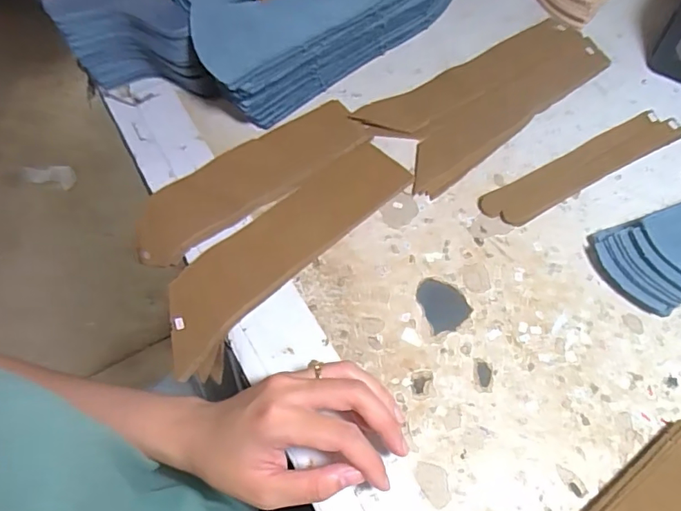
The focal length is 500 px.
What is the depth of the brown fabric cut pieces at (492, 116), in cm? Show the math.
Edge pixels: (414, 194), (602, 51)
Actual span ≈ 21.7 cm
Apparent span = sqrt((602 - 414)^2 + (194 - 51)^2) = 236 px
Distance from the camera = focal length * actual span / apparent span = 500 * 21.7 / 236 = 46.0 cm
